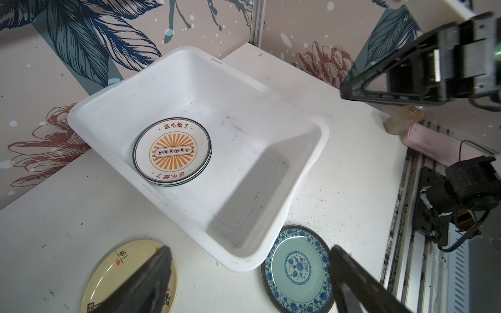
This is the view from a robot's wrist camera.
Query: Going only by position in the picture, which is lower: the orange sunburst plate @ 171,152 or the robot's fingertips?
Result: The robot's fingertips
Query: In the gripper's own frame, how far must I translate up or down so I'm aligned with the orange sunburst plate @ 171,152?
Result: 10.8cm down
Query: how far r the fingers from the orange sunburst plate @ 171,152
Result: 39.7cm
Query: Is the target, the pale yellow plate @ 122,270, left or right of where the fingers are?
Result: Left
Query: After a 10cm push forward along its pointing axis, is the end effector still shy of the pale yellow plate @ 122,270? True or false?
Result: True
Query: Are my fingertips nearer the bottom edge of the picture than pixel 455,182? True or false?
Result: True
